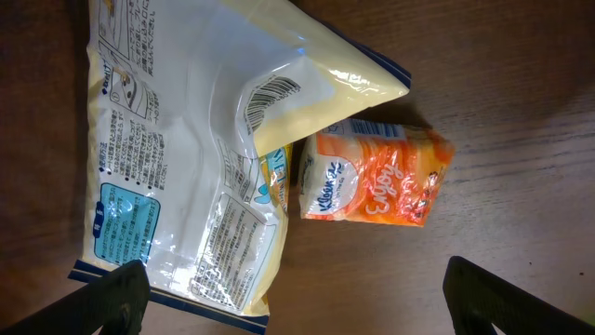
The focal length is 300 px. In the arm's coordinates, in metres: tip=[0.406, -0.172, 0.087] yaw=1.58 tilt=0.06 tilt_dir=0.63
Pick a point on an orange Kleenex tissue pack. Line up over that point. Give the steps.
Orange Kleenex tissue pack: at (372, 177)
Where the gripper would land: (291, 157)
Offset right in the image ≈ 0.041 m
Offset up in the image ≈ -0.003 m
Image right, in the arm's axes = (cos(yaw), sin(yaw)) = (cos(1.58), sin(1.58)) = (-0.009, 1.000)
Image up, in the arm's axes = (-sin(yaw), cos(yaw)) = (-1.000, -0.009)
Move = offset right * image right + offset up * image up = 0.041 * (-0.009, 1.000) + (-0.003) * (-1.000, -0.009) = (0.003, 0.041) m
New position = tip + move = (0.406, -0.172) + (0.003, 0.041) = (0.409, -0.131) m
Length of the move = sqrt(0.003^2 + 0.041^2) = 0.041 m
Lined up before the move (within 0.02 m)? 0.041 >= 0.02, so no
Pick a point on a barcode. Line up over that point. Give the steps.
Barcode: at (274, 97)
Where the gripper would land: (291, 157)
Offset right in the image ≈ -0.007 m
Offset up in the image ≈ 0.045 m
Image right, in the arm's axes = (cos(yaw), sin(yaw)) = (cos(1.58), sin(1.58)) = (-0.009, 1.000)
Image up, in the arm's axes = (-sin(yaw), cos(yaw)) = (-1.000, -0.009)
Move = offset right * image right + offset up * image up = -0.007 * (-0.009, 1.000) + 0.045 * (-1.000, -0.009) = (-0.045, -0.007) m
New position = tip + move = (0.406, -0.172) + (-0.045, -0.007) = (0.361, -0.179) m
Length of the move = sqrt((-0.045)^2 + (-0.007)^2) = 0.046 m
Lined up before the move (within 0.02 m)? 0.046 >= 0.02, so no
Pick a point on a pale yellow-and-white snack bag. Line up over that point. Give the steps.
Pale yellow-and-white snack bag: at (178, 177)
Where the gripper would land: (291, 157)
Offset right in the image ≈ -0.058 m
Offset up in the image ≈ -0.002 m
Image right, in the arm's axes = (cos(yaw), sin(yaw)) = (cos(1.58), sin(1.58)) = (-0.009, 1.000)
Image up, in the arm's axes = (-sin(yaw), cos(yaw)) = (-1.000, -0.009)
Move = offset right * image right + offset up * image up = -0.058 * (-0.009, 1.000) + (-0.002) * (-1.000, -0.009) = (0.003, -0.058) m
New position = tip + move = (0.406, -0.172) + (0.003, -0.058) = (0.409, -0.230) m
Length of the move = sqrt(0.003^2 + (-0.058)^2) = 0.058 m
Lined up before the move (within 0.02 m)? 0.058 >= 0.02, so no
